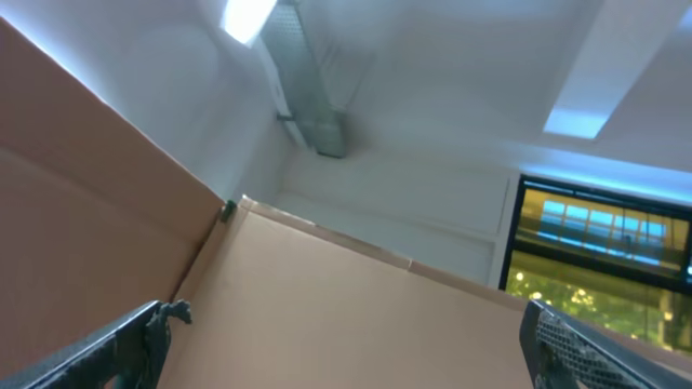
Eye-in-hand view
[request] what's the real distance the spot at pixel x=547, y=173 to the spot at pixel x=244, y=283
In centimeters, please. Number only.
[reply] 248.5
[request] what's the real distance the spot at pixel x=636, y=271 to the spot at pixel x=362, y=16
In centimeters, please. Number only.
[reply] 249.8
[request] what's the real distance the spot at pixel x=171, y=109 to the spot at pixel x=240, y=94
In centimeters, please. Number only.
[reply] 62.0
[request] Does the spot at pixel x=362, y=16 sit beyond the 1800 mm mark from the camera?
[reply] yes
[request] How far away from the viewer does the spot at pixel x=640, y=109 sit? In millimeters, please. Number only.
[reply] 1959
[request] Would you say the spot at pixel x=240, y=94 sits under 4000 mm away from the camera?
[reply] yes
